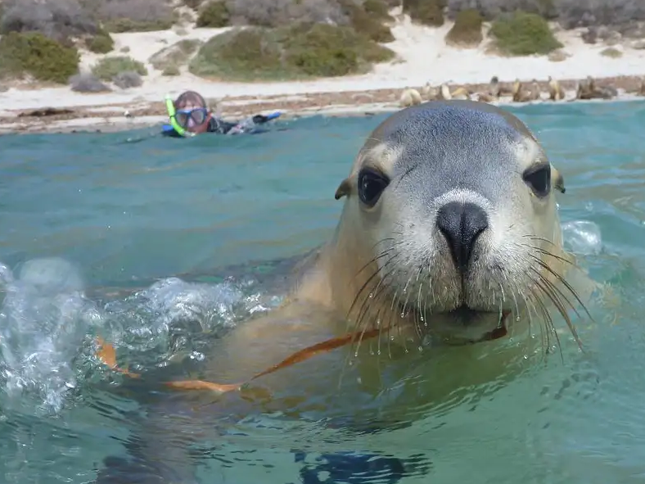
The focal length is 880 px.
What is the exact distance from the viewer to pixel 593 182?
5.55 metres

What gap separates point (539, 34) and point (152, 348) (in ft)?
54.9

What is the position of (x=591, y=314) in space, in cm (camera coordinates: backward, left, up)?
(-281, -86, -23)

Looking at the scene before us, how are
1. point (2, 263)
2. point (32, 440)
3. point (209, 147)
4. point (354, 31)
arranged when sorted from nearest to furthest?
point (32, 440), point (2, 263), point (209, 147), point (354, 31)

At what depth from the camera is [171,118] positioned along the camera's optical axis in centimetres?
855

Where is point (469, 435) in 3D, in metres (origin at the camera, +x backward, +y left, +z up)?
(-2.12, -0.35, -0.46)

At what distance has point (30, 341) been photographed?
8.99ft

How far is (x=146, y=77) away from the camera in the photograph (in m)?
16.6

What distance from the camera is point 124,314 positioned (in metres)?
3.12

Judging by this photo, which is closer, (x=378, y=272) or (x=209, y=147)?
(x=378, y=272)

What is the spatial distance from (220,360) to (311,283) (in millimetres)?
389

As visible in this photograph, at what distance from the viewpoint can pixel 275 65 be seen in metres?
17.0

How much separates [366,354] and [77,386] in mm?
812

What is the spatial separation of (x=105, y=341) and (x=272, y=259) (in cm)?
133

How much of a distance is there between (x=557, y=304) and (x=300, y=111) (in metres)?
8.76

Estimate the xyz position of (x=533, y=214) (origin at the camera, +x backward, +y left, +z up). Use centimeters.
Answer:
(-220, -53, 7)

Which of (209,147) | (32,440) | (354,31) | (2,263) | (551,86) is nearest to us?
(32,440)

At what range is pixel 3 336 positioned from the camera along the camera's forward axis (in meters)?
2.72

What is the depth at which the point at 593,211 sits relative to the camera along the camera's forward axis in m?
4.62

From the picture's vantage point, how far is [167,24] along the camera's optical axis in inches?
821

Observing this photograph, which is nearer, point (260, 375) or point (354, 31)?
point (260, 375)

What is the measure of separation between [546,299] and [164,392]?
3.57ft

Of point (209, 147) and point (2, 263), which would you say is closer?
point (2, 263)
